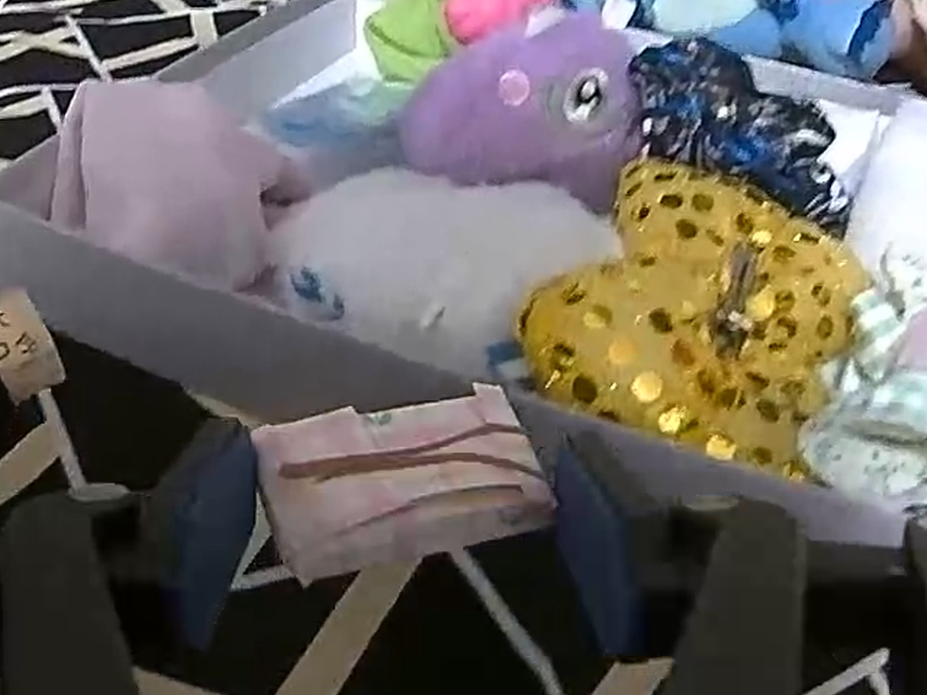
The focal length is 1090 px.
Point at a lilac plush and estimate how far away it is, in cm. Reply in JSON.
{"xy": [525, 105], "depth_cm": 29.1}
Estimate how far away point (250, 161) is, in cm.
28.1
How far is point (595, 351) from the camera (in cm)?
21.8
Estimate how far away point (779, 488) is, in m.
0.195
